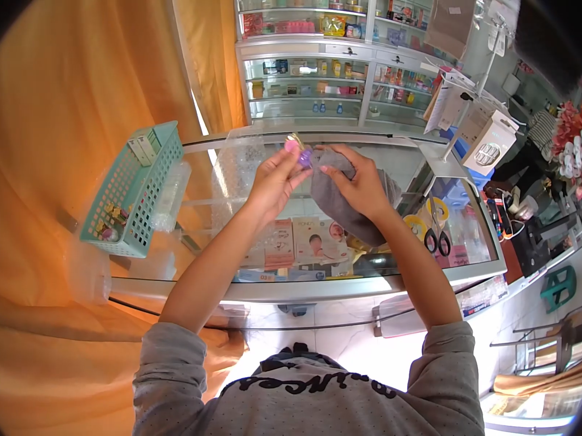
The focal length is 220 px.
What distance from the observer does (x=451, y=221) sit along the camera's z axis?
1.813 feet

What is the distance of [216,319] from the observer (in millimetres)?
1029

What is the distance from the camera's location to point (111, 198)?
13.76 inches

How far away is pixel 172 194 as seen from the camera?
1.198ft

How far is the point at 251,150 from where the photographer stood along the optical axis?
458 mm

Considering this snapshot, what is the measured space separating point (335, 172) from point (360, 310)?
1.150 m

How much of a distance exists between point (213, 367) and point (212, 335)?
0.762ft

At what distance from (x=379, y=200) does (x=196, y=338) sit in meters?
0.308

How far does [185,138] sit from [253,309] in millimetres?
1039

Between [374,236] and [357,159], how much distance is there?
12.1 centimetres

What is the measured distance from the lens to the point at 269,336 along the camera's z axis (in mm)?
1170

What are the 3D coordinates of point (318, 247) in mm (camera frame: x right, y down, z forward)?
(68, 73, 545)

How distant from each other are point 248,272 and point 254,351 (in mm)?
1005

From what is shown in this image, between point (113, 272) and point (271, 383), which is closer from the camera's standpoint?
point (271, 383)

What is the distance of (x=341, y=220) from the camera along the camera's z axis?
338mm

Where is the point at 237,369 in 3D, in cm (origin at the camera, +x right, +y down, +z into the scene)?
(-25.3, 72.2, 86.9)

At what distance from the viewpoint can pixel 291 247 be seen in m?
0.546

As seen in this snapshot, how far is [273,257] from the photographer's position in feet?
1.739

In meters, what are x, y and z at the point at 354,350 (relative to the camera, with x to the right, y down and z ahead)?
(0.376, 0.757, 1.086)
